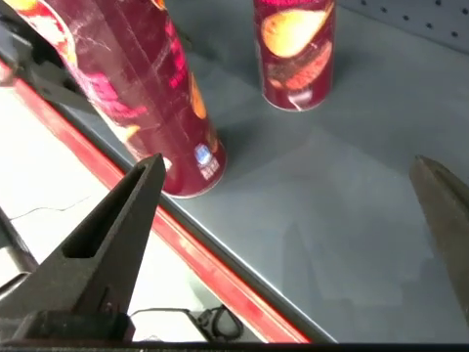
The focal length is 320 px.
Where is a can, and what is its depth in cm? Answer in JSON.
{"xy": [127, 65], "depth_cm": 14.1}
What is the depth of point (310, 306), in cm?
20.9
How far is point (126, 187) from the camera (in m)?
0.098
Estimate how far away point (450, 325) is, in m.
0.197
